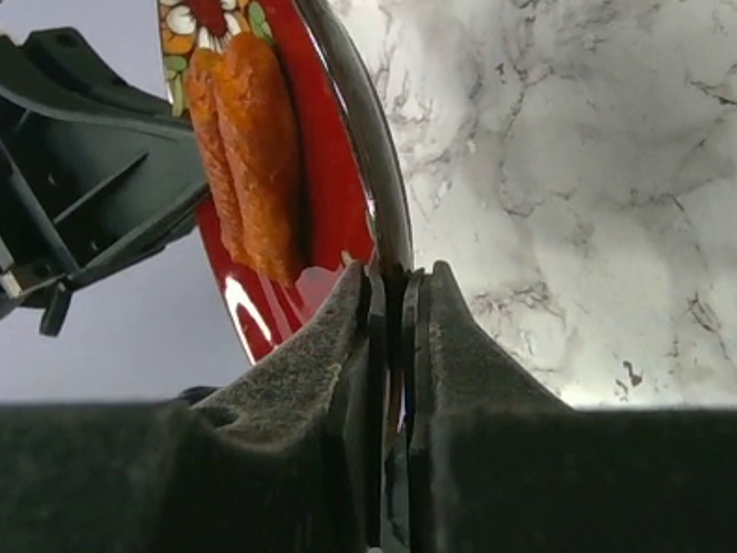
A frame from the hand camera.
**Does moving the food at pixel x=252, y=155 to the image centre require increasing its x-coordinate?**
yes

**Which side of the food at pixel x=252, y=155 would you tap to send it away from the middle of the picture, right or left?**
right

